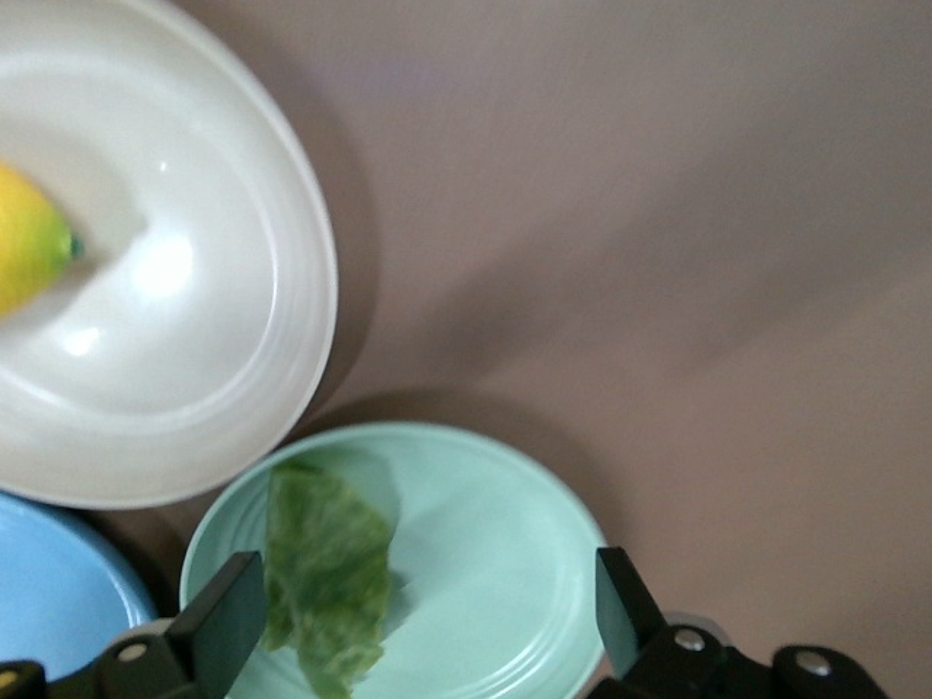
Distance, please: fingertips to the lemon. (in millimetres) Approx. 173 mm.
